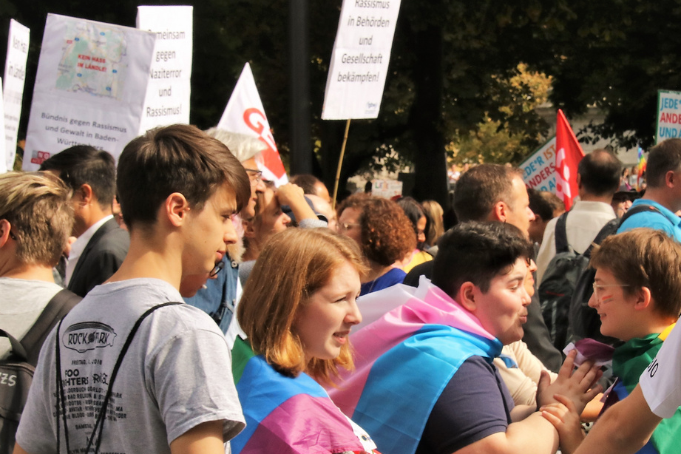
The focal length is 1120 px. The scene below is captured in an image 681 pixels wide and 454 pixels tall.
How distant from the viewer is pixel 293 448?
7.66 feet

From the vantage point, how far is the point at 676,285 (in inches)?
126

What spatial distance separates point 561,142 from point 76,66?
5.43 m

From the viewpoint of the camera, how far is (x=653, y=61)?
67.9 feet

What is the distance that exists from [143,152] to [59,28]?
3.98 m

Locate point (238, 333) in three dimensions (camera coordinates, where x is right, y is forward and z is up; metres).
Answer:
(-0.41, 4.50, -0.43)

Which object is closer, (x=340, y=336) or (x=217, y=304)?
(x=340, y=336)

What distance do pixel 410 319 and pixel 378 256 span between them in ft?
7.61

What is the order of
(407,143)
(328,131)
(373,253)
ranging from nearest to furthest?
(373,253)
(328,131)
(407,143)

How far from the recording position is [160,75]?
6.76m

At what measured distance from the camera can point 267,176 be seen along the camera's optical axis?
21.3 ft

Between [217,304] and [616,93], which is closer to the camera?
[217,304]

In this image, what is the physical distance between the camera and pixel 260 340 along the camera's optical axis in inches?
101

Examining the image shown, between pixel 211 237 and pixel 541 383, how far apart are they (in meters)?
1.20

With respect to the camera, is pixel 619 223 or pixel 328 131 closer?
pixel 619 223

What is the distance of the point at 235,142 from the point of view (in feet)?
17.1

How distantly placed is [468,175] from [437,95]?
1276cm

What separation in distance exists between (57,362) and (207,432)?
40 centimetres

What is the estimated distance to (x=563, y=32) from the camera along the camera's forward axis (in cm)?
1993

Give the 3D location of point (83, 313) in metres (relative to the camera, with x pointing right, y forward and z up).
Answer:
(-0.51, 2.29, -0.17)

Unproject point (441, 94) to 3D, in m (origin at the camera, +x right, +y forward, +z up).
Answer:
(1.67, 18.59, 2.20)

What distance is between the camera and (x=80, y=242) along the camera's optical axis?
4.69 metres

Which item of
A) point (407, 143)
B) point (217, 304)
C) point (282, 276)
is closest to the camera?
point (282, 276)
